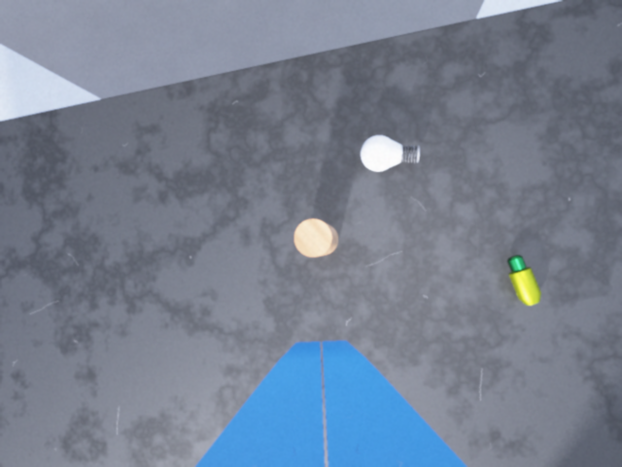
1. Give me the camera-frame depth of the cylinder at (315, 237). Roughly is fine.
The camera is 34cm from the cylinder at (315, 237).
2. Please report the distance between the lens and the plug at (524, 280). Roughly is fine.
It's roughly 37cm from the lens.
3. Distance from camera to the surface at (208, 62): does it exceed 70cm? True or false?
true
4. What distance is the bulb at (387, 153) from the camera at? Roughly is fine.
Approximately 38cm.
